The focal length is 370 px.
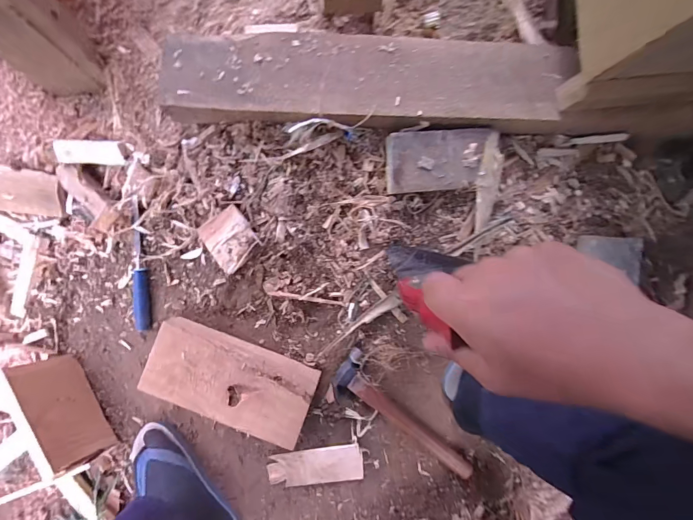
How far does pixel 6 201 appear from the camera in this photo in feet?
2.311

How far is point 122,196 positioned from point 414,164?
0.502 metres

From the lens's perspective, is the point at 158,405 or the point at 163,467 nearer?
the point at 163,467

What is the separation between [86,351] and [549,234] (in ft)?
2.844

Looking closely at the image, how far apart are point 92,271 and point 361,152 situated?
0.543m

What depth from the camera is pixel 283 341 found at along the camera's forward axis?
628 mm

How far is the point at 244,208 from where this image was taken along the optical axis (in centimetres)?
60.4

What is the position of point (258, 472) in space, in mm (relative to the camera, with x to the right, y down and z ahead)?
(-150, 362, 628)

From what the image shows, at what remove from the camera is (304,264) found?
2.021 feet

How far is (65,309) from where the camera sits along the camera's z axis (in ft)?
2.285

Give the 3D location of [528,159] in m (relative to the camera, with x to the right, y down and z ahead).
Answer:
(0.311, -0.172, 0.632)

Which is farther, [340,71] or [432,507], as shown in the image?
[432,507]

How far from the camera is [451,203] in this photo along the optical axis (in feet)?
2.080

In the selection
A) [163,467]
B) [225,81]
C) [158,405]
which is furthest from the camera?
[158,405]

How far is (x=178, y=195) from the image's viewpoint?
0.611m

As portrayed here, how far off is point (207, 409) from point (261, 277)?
0.220 meters

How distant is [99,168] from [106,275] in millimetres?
199

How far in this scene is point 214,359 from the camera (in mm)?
578

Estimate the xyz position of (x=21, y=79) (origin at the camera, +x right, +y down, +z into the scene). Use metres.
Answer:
(-0.540, -0.300, 0.614)

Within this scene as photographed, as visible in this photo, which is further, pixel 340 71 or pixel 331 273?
pixel 331 273

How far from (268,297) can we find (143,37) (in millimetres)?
470

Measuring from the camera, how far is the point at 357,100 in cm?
55.4

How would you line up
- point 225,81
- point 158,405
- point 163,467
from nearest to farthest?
1. point 225,81
2. point 163,467
3. point 158,405
